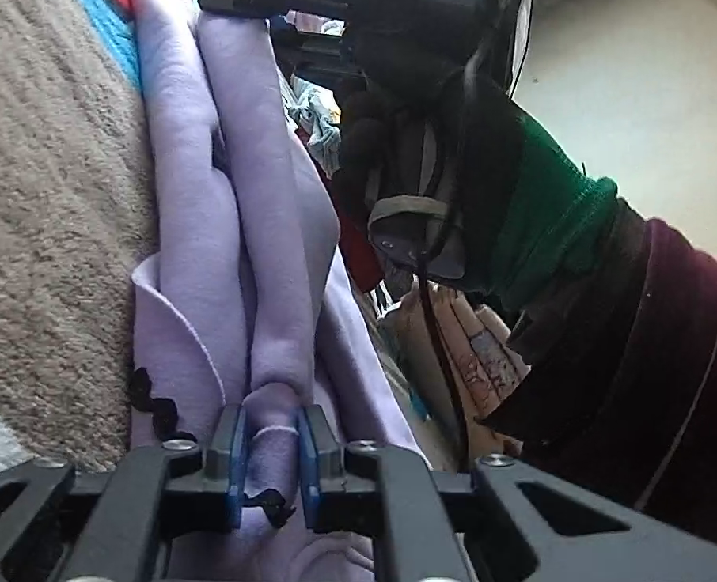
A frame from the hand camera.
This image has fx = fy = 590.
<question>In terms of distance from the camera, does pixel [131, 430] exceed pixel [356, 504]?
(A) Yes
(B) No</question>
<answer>A</answer>
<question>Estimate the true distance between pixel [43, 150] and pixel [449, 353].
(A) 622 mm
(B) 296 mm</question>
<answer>A</answer>
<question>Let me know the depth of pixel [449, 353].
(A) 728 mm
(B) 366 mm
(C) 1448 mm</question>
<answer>A</answer>
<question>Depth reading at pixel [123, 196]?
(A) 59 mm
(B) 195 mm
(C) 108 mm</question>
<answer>B</answer>
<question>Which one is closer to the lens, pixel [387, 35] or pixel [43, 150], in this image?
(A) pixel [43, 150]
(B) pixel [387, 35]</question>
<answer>A</answer>
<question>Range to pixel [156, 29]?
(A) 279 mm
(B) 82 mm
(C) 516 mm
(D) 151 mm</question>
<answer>A</answer>
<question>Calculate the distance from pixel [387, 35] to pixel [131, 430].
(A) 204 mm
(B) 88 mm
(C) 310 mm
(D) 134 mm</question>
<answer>A</answer>
